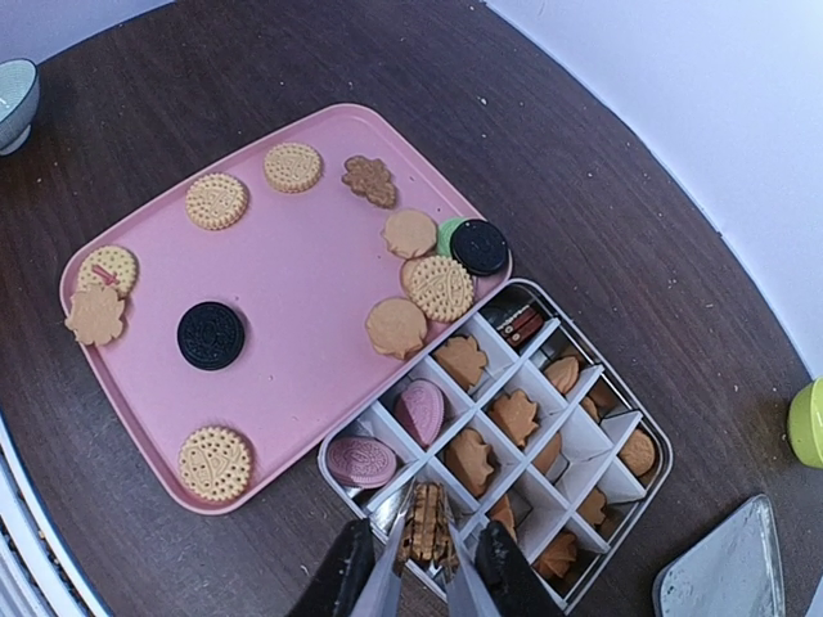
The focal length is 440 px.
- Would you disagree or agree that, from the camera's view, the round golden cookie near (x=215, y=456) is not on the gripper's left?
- Disagree
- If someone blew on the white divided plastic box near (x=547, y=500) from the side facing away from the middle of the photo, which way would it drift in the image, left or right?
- Left
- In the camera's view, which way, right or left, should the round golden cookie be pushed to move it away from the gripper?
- Left
